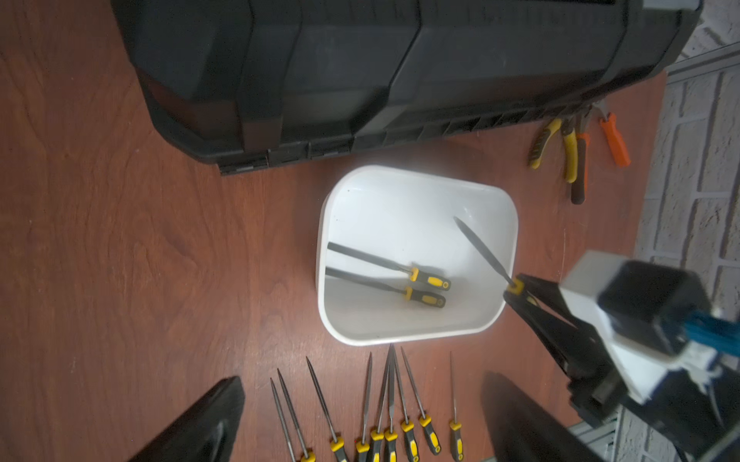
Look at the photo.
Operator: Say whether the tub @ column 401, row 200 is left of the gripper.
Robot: no
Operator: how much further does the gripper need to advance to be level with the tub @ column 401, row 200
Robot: approx. 0.246 meters
